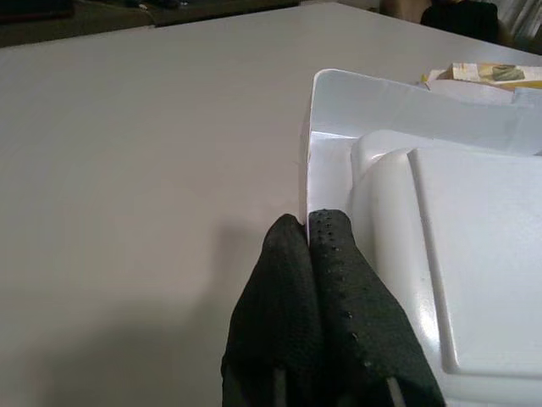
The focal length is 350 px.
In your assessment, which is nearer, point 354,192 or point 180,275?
point 354,192

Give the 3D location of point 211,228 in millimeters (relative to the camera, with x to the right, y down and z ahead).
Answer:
(-43, 16, 238)

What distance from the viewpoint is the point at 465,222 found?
0.336 ft

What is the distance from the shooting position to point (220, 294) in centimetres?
19.9

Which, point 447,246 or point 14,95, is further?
point 14,95

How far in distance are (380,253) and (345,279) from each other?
0.119 feet

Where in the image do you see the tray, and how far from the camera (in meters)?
(448, 253), 0.096 meters

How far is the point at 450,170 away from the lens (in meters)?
0.111

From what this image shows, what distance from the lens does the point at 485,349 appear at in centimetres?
8.3

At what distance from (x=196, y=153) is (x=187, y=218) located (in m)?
0.084

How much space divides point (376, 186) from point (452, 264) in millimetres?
31

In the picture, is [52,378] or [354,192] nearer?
[354,192]

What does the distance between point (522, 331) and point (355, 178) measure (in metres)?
0.068

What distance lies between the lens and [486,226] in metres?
0.103

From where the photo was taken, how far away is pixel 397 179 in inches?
4.21

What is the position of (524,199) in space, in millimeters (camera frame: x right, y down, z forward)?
(79, -2, 110)

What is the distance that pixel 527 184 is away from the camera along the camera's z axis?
0.113 m

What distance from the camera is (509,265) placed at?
9.7 centimetres
